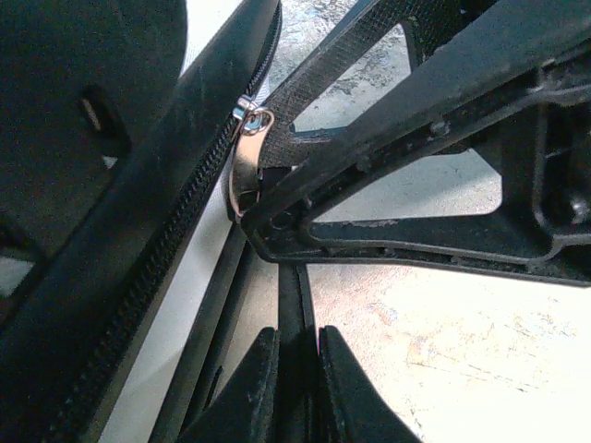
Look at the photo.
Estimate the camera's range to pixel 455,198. Looks like 20.9 centimetres.
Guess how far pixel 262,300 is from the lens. Estimated at 17.6 centimetres.
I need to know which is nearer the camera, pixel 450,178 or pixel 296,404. It looks like pixel 296,404 is nearer.
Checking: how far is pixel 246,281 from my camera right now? About 17.3 centimetres.
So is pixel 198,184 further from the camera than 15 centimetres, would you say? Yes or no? no
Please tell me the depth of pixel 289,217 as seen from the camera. Roughly 8.3 centimetres from the viewpoint.
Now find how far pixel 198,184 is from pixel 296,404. They're about 5.6 centimetres apart.
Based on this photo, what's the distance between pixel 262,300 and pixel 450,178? Estimated: 13.4 centimetres.
